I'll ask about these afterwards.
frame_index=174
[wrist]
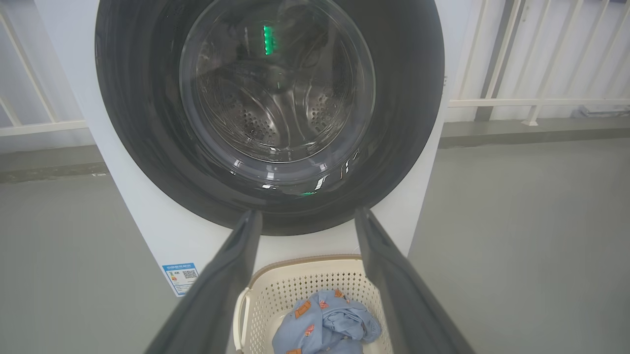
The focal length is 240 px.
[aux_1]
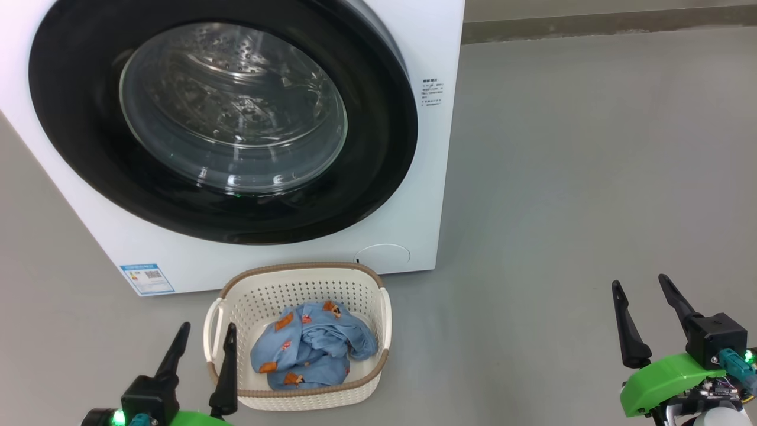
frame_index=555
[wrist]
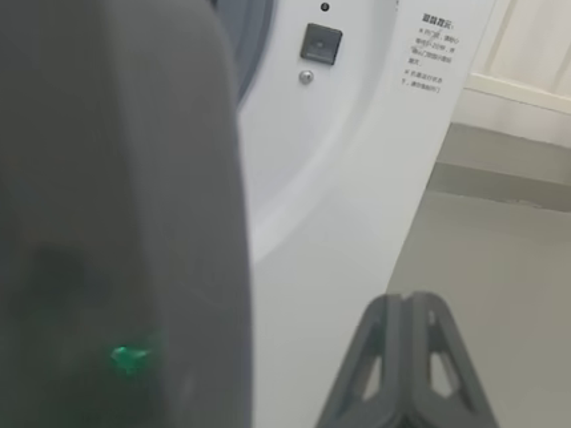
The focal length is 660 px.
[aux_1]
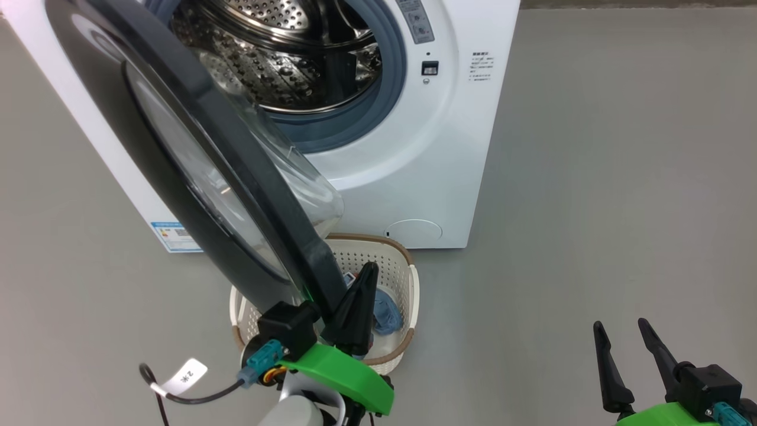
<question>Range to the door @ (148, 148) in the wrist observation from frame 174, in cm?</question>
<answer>33.9 centimetres</answer>
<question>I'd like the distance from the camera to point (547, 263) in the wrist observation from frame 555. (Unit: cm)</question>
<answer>111.7 centimetres</answer>
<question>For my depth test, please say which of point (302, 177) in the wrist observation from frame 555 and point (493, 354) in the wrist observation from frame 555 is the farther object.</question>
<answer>point (493, 354) in the wrist observation from frame 555</answer>
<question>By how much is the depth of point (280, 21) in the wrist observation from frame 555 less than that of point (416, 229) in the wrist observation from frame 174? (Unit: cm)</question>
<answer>36.9 centimetres</answer>
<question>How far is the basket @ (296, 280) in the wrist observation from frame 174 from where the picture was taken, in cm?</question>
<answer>50.4 centimetres</answer>
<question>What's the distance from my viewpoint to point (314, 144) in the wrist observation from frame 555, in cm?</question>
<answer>40.5 centimetres</answer>
